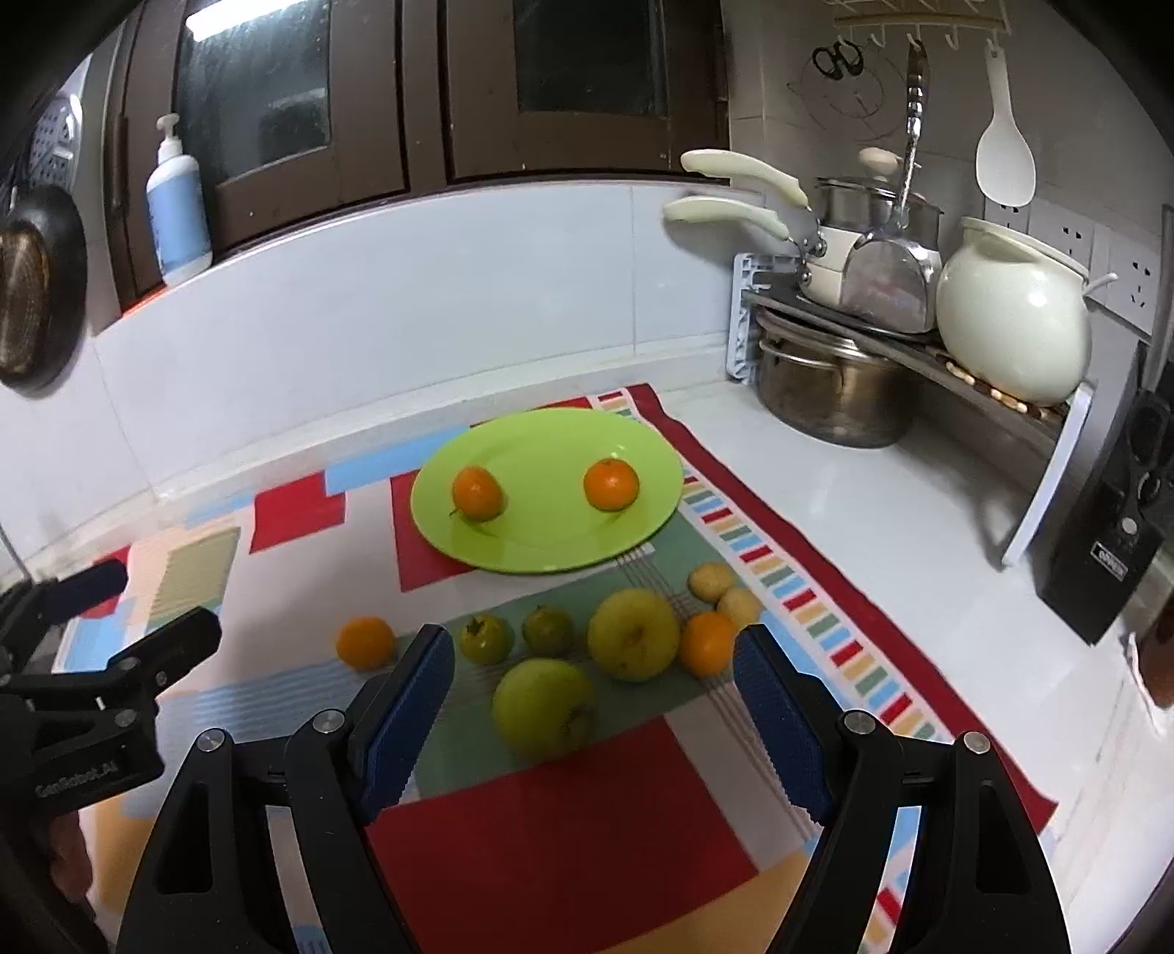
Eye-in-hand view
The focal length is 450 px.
**If the camera fired its flash, would the yellow-green fruit at [633, 634] catch less of that light than the small orange at [609, 481]?**
No

**With fake shallow focus locked on the nearest part of the scene, which of the small orange at [609, 481] or the yellow-green fruit at [633, 634] would look softer?**
The small orange

